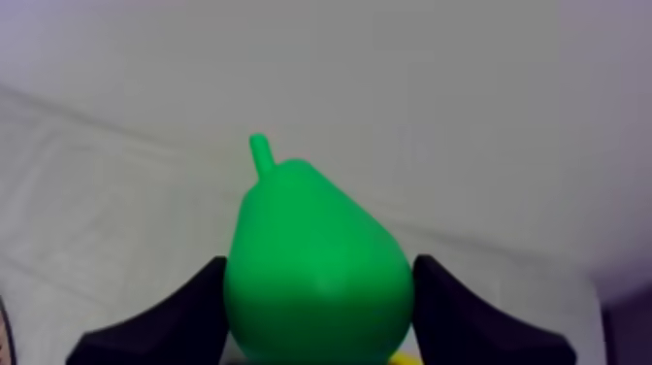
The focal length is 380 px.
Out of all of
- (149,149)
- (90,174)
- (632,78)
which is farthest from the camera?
(149,149)

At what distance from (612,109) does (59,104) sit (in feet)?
2.325

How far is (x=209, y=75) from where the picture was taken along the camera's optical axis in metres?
0.376

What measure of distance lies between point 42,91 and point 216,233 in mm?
340

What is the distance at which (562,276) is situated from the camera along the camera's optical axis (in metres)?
0.532

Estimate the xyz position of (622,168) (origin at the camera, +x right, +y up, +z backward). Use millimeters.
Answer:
(378, 21, -394)

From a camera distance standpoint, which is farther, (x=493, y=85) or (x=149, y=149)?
(x=149, y=149)

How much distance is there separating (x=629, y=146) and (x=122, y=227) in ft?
2.035

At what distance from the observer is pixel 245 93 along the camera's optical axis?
15.34 inches

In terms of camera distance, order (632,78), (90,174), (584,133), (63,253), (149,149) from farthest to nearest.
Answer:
(149,149) → (90,174) → (584,133) → (63,253) → (632,78)

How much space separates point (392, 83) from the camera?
360 mm

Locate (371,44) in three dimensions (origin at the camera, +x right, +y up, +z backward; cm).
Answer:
(3.2, 12.9, -33.0)

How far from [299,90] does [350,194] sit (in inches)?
6.43

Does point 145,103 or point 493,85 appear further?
point 145,103

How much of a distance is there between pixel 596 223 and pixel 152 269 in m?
0.608

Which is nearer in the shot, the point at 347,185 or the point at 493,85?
the point at 493,85

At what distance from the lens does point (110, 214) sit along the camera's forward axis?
1.257 feet

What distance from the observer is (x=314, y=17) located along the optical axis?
31.6 centimetres

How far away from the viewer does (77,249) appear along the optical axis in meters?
0.348

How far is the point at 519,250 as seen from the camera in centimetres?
52.8

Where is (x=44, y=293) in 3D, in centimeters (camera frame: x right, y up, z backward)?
(-31.9, -12.0, -30.8)

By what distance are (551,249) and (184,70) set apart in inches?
22.89

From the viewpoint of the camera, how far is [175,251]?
15.28 inches
